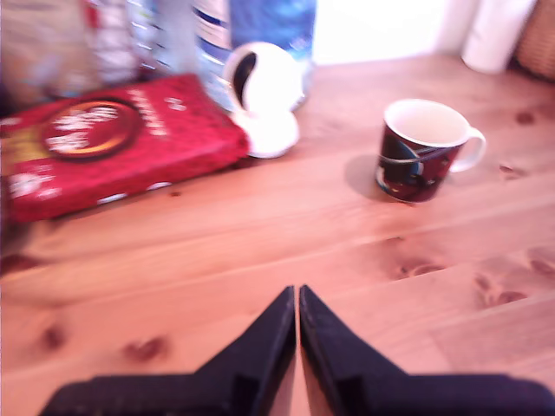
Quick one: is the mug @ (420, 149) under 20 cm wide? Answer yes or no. Yes
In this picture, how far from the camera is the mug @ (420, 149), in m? 0.365 m
